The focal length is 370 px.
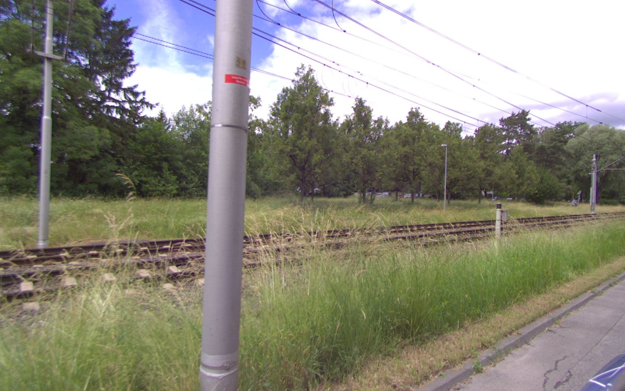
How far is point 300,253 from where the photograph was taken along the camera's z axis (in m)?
9.86

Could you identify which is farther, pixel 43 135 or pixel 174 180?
pixel 174 180

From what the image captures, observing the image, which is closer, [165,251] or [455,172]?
[165,251]

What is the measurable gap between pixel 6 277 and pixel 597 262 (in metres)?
12.2

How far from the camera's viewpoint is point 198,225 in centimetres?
1533

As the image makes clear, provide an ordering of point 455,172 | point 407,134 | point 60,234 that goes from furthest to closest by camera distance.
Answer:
point 455,172 > point 407,134 > point 60,234

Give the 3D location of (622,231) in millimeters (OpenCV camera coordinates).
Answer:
(9276, 1040, 11132)

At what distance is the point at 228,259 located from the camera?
8.81m

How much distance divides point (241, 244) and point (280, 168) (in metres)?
14.4

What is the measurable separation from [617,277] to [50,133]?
99.0ft

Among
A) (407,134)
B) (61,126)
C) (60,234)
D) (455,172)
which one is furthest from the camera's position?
(455,172)

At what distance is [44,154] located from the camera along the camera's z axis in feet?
90.5

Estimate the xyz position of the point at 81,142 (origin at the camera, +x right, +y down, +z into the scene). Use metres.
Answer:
(-14.96, -3.28, 23.51)

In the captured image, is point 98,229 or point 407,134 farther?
point 407,134

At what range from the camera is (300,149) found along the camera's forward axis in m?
26.3

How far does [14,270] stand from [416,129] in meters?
34.2

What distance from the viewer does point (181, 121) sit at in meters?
32.7

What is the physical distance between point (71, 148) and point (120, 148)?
503 centimetres

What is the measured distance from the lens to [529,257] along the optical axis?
264 inches

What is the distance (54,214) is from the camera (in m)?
16.2

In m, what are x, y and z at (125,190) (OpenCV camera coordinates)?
(-14.19, -0.37, 27.60)

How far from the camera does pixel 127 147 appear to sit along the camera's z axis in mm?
29615

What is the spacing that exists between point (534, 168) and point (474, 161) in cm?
2170
